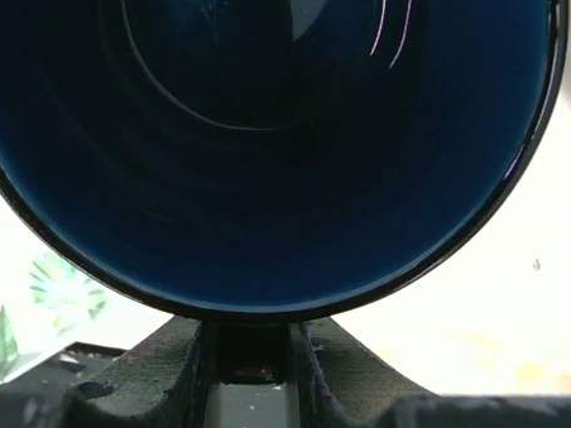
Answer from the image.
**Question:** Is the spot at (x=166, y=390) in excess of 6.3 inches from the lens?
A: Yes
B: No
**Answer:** B

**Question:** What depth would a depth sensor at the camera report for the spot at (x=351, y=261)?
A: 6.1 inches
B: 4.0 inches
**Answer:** B

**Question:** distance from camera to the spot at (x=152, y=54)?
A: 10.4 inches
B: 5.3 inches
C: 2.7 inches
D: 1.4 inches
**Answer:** B

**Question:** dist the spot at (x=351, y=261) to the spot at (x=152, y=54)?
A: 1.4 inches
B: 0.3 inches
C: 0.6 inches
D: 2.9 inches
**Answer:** D

